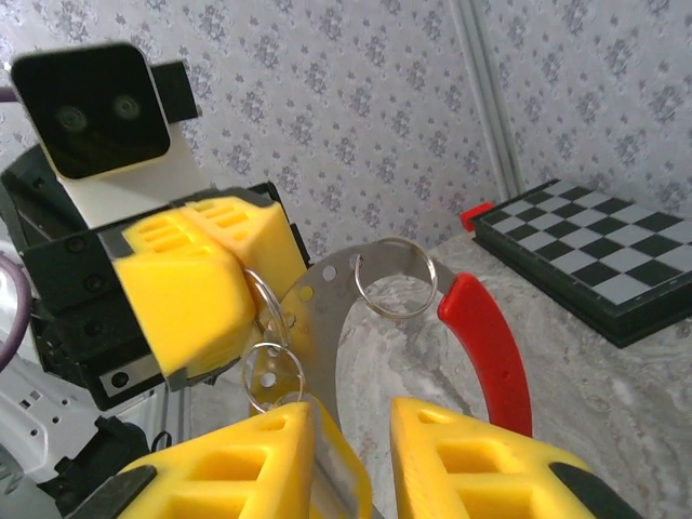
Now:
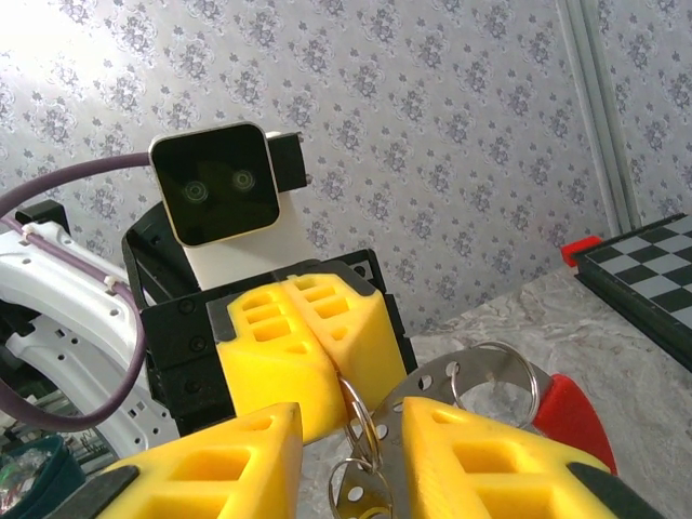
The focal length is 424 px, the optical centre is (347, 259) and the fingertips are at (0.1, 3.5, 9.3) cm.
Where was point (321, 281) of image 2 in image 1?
[220, 203]
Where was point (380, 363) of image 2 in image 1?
[283, 264]
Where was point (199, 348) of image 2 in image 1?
[96, 288]
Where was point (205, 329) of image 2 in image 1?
[100, 264]
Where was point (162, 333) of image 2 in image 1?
[51, 274]
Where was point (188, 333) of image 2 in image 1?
[81, 272]
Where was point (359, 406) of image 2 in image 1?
[265, 289]
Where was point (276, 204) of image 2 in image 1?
[165, 134]
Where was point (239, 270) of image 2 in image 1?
[130, 207]
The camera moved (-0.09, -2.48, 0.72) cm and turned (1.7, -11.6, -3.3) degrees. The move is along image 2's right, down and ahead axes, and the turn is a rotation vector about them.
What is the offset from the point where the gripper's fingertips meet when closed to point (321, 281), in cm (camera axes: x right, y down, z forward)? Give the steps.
Match in image 1: (220, 203)
Lens distortion: small
With the camera's turn undone = (220, 203) rotated by (-1.7, 11.6, 3.3) degrees = (312, 213)
Disparity in y = 213 - 281 = -68 px
Pixels from centre = 213 - 259 = -46 px
Depth = (focal length · move down - pixels from centre · move ahead) / disparity = (424 · (-2.48) - (-46) · 0.72) / (-68) = (-1051.52 - (-33.12)) / (-68) = -1018.4 / (-68) = 15.0 cm
Right of the camera = (x - centre x) · depth / focal length = (321 - 347) · 15.0 / 424 = -0.9 cm
Down from the camera = (y - centre y) · depth / focal length = (281 - 259) · 15.0 / 424 = 0.8 cm
From the fingertips = (right, down, depth) - fingertips = (-0.9, 0.8, 15.0) - (0.1, 3.5, 9.3) = (-1.0, -2.7, 5.7) cm
Between the fingers? no
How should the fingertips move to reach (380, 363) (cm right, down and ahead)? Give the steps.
Match in image 1: (283, 264)
Lens distortion: small
With the camera's turn undone = (283, 264) rotated by (-1.7, 11.6, 3.3) degrees = (369, 275)
Disparity in y = 275 - 363 = -88 px
Pixels from centre = 275 - 259 = 16 px
Depth = (focal length · move down - pixels from centre · move ahead) / disparity = (424 · (-2.48) - 16 · 0.72) / (-88) = (-1051.52 - 11.52) / (-88) = -1063.04 / (-88) = 12.1 cm
Right of the camera = (x - centre x) · depth / focal length = (380 - 347) · 12.1 / 424 = 0.9 cm
Down from the camera = (y - centre y) · depth / focal length = (363 - 259) · 12.1 / 424 = 3.0 cm
From the fingertips = (right, down, depth) - fingertips = (0.9, 3.0, 12.1) - (0.1, 3.5, 9.3) = (0.8, -0.5, 2.8) cm
Between the fingers? no
